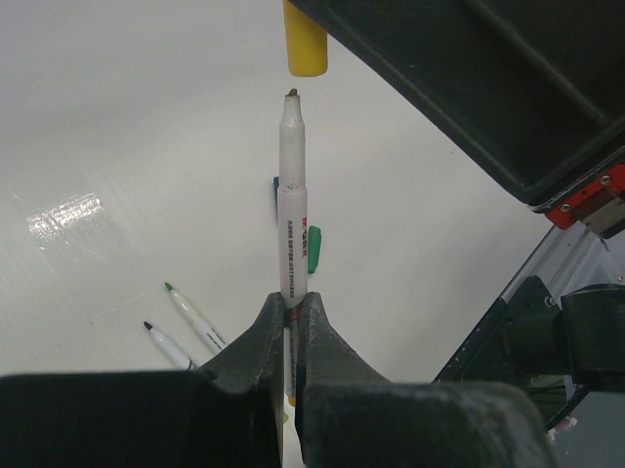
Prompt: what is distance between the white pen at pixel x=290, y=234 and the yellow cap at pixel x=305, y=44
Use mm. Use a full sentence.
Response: Between the white pen at pixel x=290, y=234 and the yellow cap at pixel x=305, y=44, the distance is 59 mm.

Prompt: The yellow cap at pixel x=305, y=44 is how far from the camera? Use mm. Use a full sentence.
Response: The z-distance from the camera to the yellow cap at pixel x=305, y=44 is 98 mm.

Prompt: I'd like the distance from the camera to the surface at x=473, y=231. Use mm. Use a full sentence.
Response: The camera sees the surface at x=473, y=231 at a depth of 458 mm.

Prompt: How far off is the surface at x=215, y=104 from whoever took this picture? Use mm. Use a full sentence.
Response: Looking through the camera, the surface at x=215, y=104 is about 341 mm away.

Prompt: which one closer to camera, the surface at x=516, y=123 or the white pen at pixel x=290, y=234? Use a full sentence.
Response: In the comparison between the surface at x=516, y=123 and the white pen at pixel x=290, y=234, the closer to the camera is the surface at x=516, y=123.

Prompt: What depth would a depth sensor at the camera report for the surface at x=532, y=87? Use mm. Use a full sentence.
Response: In camera coordinates, the surface at x=532, y=87 has a depth of 87 mm.

